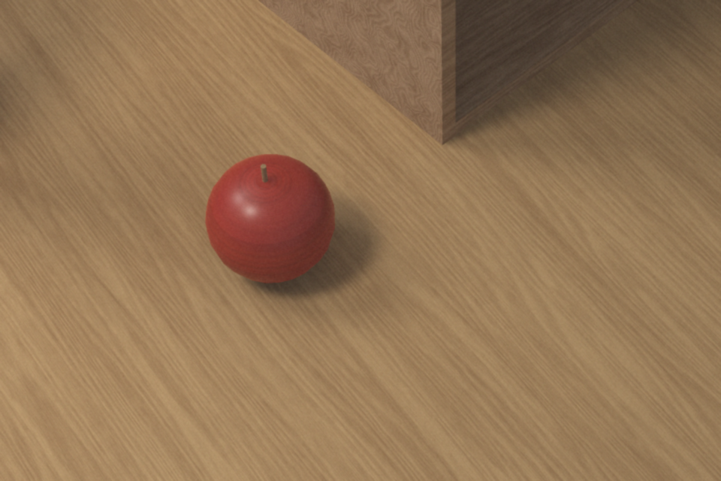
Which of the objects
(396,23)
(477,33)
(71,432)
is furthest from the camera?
(477,33)

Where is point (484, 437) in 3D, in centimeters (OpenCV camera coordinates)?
(5.5, 8.8, 77.4)

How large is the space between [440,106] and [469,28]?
0.076m

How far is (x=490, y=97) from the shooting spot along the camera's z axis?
885 mm

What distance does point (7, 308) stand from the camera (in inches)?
32.61

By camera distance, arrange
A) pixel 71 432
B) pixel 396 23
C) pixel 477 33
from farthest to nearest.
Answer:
pixel 477 33, pixel 396 23, pixel 71 432

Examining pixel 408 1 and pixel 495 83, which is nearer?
pixel 408 1

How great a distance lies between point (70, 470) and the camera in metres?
0.773

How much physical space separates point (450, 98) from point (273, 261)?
13.1cm

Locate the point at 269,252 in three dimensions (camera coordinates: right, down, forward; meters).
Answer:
(-0.042, 0.005, 0.793)

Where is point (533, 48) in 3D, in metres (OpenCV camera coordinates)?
(0.090, -0.100, 0.904)

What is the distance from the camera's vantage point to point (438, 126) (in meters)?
0.871

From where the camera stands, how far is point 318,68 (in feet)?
3.002

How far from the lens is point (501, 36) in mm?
910

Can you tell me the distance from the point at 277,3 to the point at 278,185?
0.559ft

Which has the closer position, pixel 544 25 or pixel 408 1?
pixel 408 1

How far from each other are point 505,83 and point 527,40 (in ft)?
0.107

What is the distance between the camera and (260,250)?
79.2cm

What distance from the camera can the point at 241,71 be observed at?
91.6cm

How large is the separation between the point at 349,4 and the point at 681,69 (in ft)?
0.585

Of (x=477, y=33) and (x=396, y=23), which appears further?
(x=477, y=33)

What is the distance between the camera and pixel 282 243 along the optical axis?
2.598ft

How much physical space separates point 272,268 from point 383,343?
6.3cm
